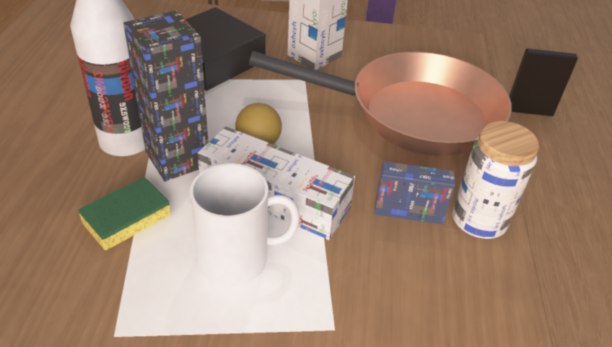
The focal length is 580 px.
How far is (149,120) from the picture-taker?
0.737 meters

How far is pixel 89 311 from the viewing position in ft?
2.075

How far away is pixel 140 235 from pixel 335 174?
0.827ft

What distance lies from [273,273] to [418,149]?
0.300 m

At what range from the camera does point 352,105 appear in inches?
36.94

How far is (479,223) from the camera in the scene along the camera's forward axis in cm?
72.0

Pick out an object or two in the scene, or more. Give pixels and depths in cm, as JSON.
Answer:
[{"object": "jar", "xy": [495, 178], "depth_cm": 66.9}, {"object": "pan", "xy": [415, 98], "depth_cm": 95.4}, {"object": "box", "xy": [414, 192], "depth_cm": 72.5}]

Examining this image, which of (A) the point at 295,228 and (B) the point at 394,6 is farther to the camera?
(B) the point at 394,6

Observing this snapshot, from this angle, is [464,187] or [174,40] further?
[464,187]

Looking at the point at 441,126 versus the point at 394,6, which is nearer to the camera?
the point at 441,126

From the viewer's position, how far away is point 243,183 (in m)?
0.662

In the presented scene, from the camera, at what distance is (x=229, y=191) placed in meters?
0.673

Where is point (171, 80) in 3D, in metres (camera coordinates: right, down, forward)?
(-0.160, -0.110, 0.690)

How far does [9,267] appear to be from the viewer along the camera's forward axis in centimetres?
66.9

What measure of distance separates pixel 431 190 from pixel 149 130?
36.8 centimetres

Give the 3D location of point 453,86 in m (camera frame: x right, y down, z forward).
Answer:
(0.249, -0.147, 0.980)

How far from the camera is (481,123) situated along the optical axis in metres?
0.915

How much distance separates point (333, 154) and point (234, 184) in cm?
22.2
